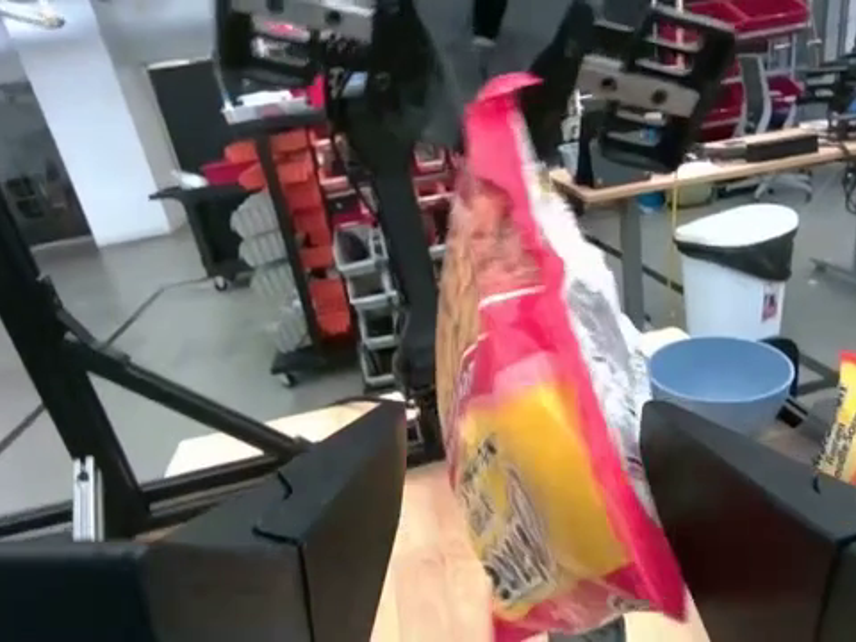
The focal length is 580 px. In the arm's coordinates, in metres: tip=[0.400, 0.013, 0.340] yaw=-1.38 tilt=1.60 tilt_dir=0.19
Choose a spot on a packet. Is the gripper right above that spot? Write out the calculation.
Packet: pixel (534, 428)
Where the gripper would land: (522, 423)
Offset right in the picture ≈ 0.002 m
Offset up in the picture ≈ -0.011 m
Picture right, in the arm's axes = (cos(yaw), sin(yaw)) = (cos(-1.38), sin(-1.38)) = (0.190, -0.982)
Picture up, in the arm's axes = (-sin(yaw), cos(yaw)) = (0.982, 0.190)
Move = offset right × picture right + offset up × picture up = 0.002 × (0.190, -0.982) + (-0.011) × (0.982, 0.190) = (-0.010, -0.004) m
New position = tip + move = (0.400, 0.013) + (-0.010, -0.004) = (0.390, 0.009) m
Length of the move = √((-0.010)² + (-0.004)²) = 0.011 m
Lined up (within 0.02 m)? 0.011 < 0.02, so yes
